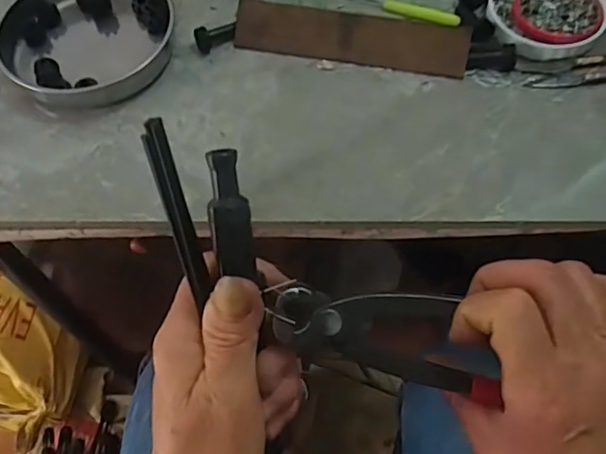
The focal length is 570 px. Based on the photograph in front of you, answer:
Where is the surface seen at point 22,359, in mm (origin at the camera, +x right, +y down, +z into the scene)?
(-480, 226, 937)

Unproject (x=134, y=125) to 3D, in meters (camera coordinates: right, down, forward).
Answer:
(-0.130, -0.078, 0.434)

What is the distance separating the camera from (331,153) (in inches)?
16.46

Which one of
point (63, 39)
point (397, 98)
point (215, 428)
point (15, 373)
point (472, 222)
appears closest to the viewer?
point (215, 428)

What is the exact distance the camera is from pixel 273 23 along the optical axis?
0.456 metres

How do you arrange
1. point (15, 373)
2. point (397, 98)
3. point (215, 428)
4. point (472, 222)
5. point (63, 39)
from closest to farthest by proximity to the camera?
point (215, 428) → point (472, 222) → point (397, 98) → point (63, 39) → point (15, 373)

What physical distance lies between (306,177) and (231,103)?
0.296 ft

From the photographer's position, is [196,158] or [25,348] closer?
[196,158]

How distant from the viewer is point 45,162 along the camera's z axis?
1.361 feet

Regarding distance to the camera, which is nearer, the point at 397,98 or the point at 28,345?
the point at 397,98

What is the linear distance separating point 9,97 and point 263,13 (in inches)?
8.51

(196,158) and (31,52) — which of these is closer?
(196,158)

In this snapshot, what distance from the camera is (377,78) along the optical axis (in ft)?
1.483

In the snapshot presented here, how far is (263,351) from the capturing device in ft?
0.857

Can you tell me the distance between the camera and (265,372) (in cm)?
25.8

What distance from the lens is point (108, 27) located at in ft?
1.663

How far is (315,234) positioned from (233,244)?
16.3 cm

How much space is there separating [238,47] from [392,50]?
12.4 cm

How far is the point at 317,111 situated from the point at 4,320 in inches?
30.18

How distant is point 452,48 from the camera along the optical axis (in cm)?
44.3

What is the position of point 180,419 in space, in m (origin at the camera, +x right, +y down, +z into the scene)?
(-0.051, 0.080, 0.229)

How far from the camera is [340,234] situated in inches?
15.89

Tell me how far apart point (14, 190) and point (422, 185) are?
0.293m
